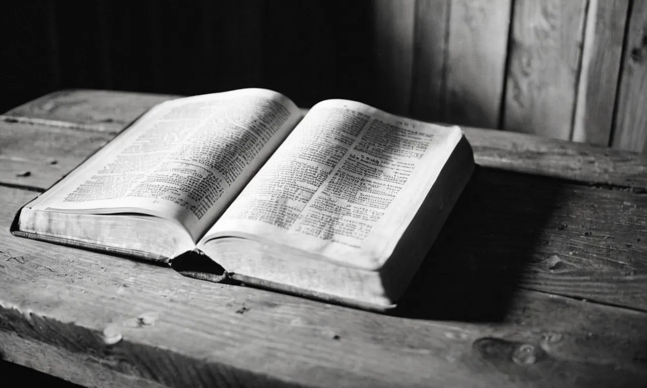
Report the longest visible dimension of the open book seen at (x=267, y=192). Give it in inches. Leave out the unit. -> 11.5
The right page seen at (x=342, y=185) and the open book seen at (x=267, y=192): distance? Give it in inches. Leave out the unit. -> 2.1
